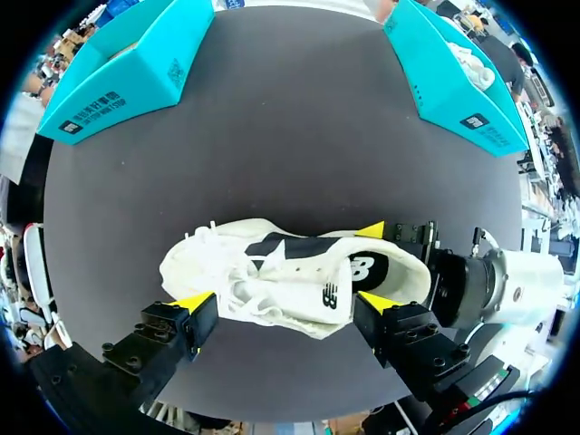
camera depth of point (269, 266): 16.0 cm
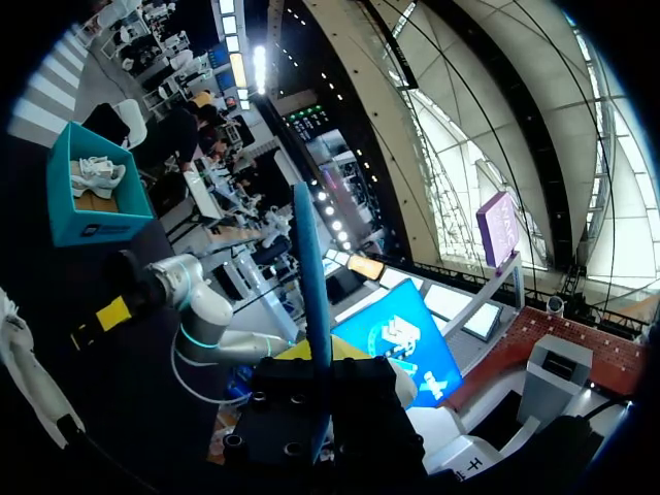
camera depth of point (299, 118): 555.1 cm
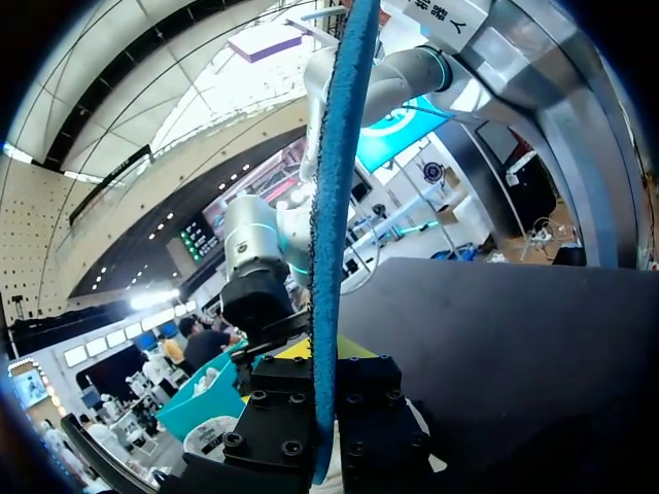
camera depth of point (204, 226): 585.6 cm
